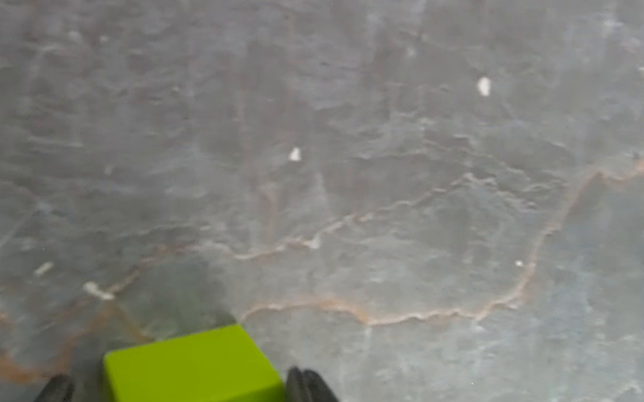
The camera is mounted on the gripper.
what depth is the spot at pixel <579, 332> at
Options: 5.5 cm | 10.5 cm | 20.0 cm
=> 20.0 cm
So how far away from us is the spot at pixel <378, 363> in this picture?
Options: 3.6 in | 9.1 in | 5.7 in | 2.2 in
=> 5.7 in
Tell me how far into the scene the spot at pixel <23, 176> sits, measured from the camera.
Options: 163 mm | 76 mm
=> 76 mm
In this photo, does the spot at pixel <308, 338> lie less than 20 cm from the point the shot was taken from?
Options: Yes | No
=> Yes
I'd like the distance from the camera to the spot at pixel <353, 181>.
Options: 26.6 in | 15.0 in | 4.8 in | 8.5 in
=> 4.8 in
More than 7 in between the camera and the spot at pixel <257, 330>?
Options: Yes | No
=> No
